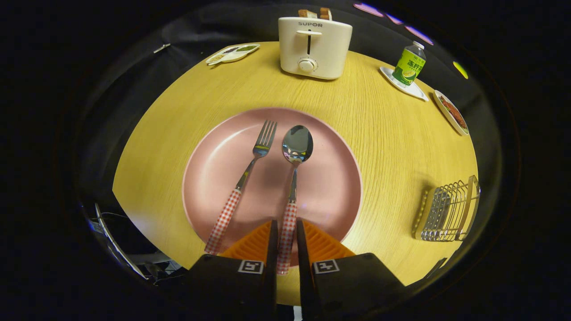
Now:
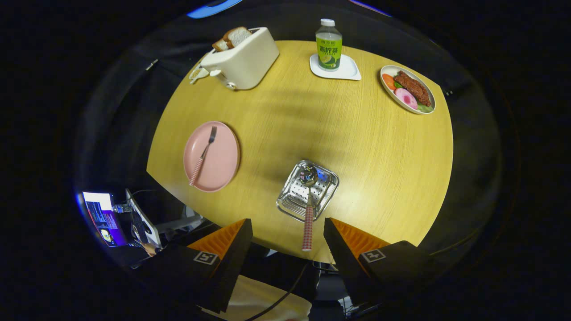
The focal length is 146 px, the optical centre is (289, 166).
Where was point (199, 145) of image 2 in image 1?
[226, 155]
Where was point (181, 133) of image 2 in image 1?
[179, 133]
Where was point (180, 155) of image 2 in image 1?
[172, 175]
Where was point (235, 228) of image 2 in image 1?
on the gripper
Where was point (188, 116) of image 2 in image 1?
[199, 105]
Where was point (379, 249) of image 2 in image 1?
on the gripper
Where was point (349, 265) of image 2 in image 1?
on the gripper
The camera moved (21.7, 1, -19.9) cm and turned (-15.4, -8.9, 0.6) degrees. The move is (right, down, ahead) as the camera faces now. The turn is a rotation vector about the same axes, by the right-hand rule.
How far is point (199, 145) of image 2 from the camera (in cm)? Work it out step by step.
Same point in image 1: (226, 155)
Lens distortion: too large to triangulate
Depth by eye: about 38.1 cm
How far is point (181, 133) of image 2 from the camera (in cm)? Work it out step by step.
Same point in image 1: (179, 133)
Lens distortion: too large to triangulate
Depth by eye: about 41.2 cm
